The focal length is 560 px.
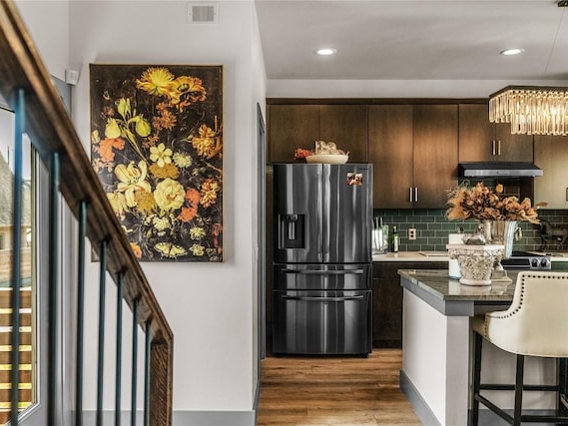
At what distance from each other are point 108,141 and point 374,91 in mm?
3198

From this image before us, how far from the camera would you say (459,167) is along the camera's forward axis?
5.36 meters

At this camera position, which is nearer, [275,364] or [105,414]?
[105,414]

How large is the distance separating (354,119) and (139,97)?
2.72 metres

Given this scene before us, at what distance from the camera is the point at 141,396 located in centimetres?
323

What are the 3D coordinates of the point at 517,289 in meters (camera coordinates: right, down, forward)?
(1.08, 0.36, 2.59)

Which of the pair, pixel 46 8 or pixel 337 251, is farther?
pixel 337 251

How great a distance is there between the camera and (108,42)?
3195mm

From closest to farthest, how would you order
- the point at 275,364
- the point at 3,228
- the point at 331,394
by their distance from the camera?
the point at 3,228
the point at 331,394
the point at 275,364

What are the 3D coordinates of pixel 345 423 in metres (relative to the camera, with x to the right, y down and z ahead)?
(0.37, 1.26, 3.35)

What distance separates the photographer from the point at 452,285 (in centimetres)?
315

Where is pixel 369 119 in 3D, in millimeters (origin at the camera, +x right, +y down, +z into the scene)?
(826, -903, 5393)

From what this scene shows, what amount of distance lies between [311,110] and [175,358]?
9.79 feet

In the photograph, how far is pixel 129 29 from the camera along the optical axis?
10.5ft

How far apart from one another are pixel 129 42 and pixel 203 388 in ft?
6.61

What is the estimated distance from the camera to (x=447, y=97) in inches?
220

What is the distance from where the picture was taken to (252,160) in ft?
10.6

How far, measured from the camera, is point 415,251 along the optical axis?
563 centimetres

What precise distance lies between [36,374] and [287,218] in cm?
239

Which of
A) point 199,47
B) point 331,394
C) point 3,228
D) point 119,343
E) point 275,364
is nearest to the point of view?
point 119,343

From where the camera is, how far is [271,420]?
3.42 meters

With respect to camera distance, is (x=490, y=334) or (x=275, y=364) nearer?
(x=490, y=334)

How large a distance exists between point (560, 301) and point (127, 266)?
2.09m
